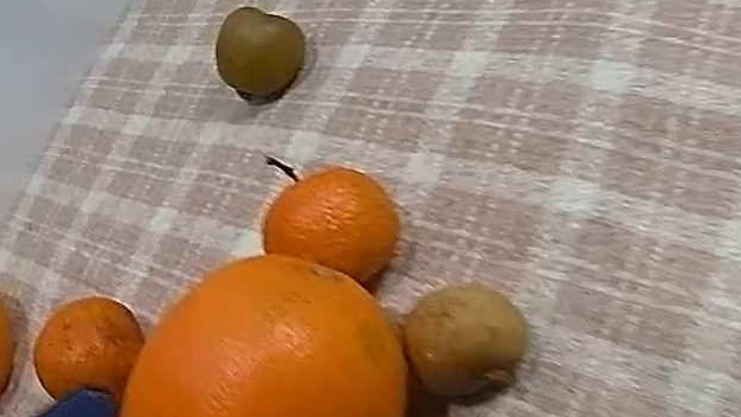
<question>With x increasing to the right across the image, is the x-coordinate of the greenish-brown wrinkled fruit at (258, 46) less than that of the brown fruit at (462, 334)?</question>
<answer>yes</answer>
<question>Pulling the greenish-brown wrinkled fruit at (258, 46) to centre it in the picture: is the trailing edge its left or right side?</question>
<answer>left</answer>
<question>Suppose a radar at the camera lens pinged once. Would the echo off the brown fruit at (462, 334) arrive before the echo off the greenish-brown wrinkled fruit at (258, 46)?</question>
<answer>yes</answer>
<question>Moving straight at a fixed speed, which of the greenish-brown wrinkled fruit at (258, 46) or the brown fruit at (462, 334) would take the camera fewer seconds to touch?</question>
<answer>the brown fruit</answer>
